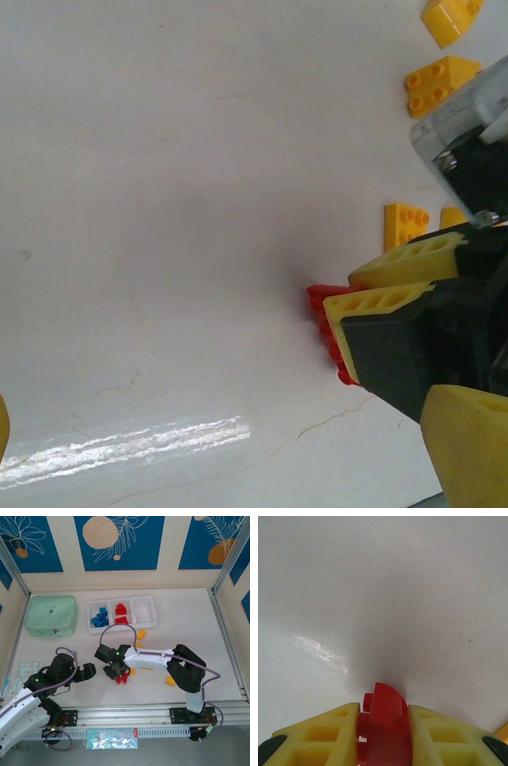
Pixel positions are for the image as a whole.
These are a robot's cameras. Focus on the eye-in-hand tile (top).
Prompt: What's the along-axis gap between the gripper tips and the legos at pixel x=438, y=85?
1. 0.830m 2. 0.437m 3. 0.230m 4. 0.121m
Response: 3

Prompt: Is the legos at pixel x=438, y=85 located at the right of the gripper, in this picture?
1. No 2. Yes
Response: 2

